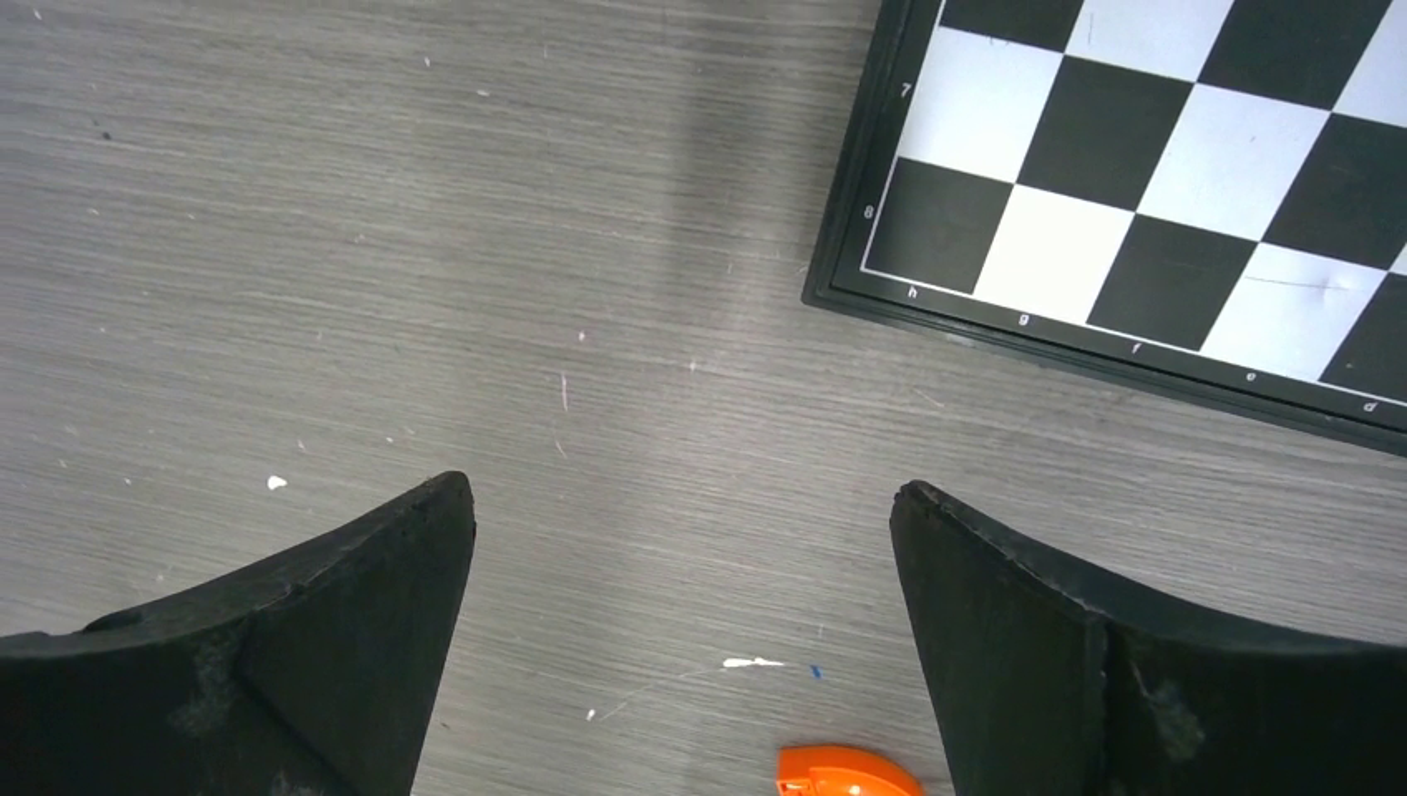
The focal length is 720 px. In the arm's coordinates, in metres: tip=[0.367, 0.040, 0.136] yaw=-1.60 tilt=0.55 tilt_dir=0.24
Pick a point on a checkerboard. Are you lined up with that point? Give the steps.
Checkerboard: pixel (1145, 186)
Spot straight below the gripper: (739, 342)
Error right in the picture ≈ 0.118 m
Error up in the picture ≈ 0.058 m
Picture right, in the arm's axes = (cos(yaw), sin(yaw)) = (cos(-1.60), sin(-1.60)) = (-0.029, -1.000)
Picture up, in the arm's axes = (-sin(yaw), cos(yaw)) = (1.000, -0.029)
Move = error right * picture right + error up * picture up = 0.118 * (-0.029, -1.000) + 0.058 * (1.000, -0.029) = (0.055, -0.120) m
New position = tip + move = (0.367, 0.040) + (0.055, -0.120) = (0.422, -0.080) m
Distance to move = sqrt(0.055^2 + (-0.120)^2) = 0.132 m
Lined up (within 0.02 m)? 0.132 >= 0.02, so no
